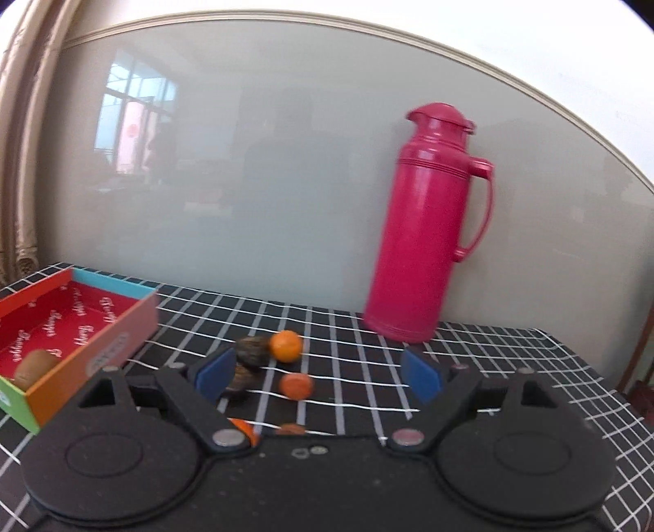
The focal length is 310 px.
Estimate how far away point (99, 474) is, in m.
0.036
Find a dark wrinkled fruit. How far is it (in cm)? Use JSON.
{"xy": [253, 353], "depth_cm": 32.7}
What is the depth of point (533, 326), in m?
0.600
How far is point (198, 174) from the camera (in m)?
0.493
